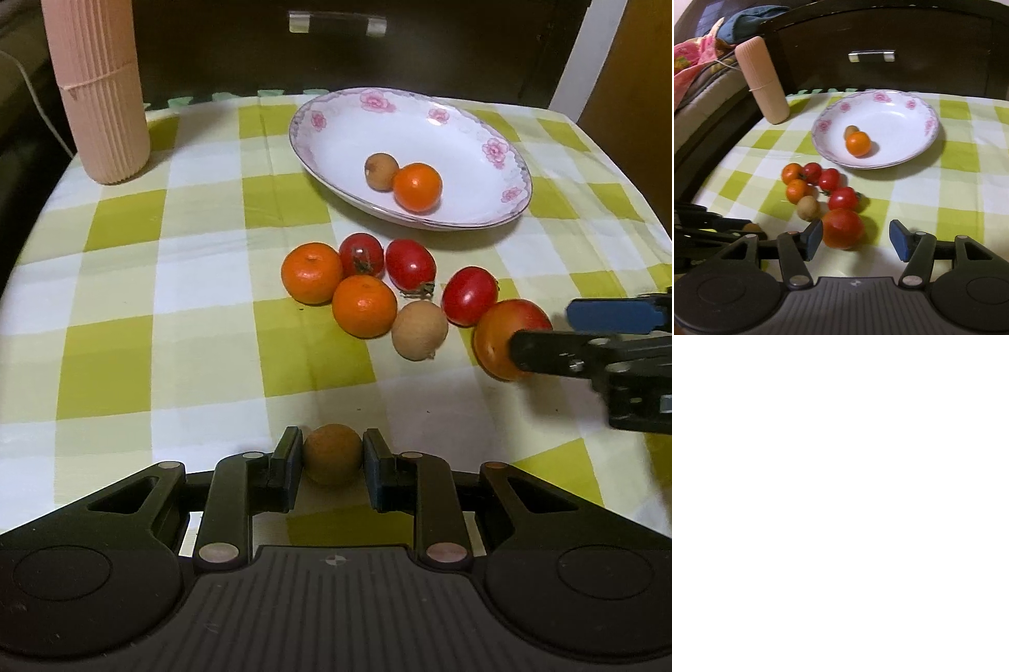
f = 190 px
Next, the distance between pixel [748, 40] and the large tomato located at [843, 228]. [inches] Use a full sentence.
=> Going straight from pixel [748, 40] to the large tomato located at [843, 228] covers 13.2in.
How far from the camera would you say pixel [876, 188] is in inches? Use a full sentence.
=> Pixel [876, 188] lies at roughly 9.0in from the camera.
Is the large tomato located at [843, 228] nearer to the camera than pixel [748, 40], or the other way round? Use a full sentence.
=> Between the large tomato located at [843, 228] and pixel [748, 40], the nearer to the camera turns out to be the large tomato located at [843, 228].
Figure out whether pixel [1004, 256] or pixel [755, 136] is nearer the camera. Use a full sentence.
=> Measured from the camera, the closer of pixel [755, 136] and pixel [1004, 256] is pixel [1004, 256].
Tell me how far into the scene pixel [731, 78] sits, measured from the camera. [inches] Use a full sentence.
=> The range from the camera to pixel [731, 78] is 14.0in.
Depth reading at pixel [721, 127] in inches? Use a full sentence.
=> Looking through the camera, pixel [721, 127] is about 14.3in away.
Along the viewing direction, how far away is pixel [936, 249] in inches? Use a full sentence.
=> Looking through the camera, pixel [936, 249] is about 3.1in away.
